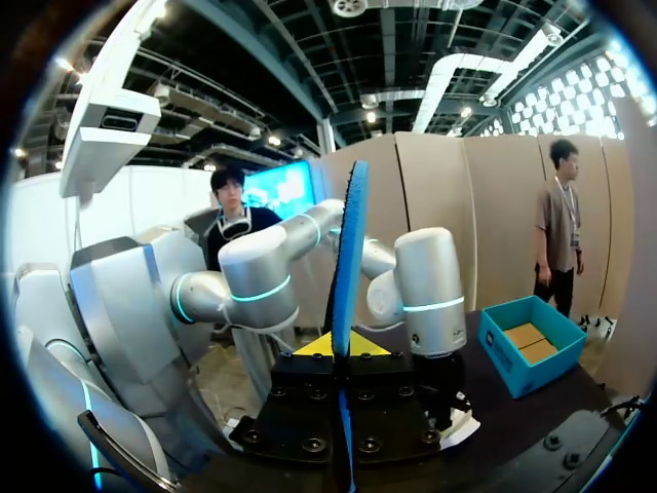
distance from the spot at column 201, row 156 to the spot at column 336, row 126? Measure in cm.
~401.4 cm.

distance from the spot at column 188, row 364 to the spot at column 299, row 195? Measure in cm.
~164.1 cm.

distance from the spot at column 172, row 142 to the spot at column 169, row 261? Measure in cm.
~588.6 cm.

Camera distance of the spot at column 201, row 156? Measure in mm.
~4549 mm.

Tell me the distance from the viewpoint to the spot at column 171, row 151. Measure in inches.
~154.3 in.

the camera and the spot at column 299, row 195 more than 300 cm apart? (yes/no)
No.

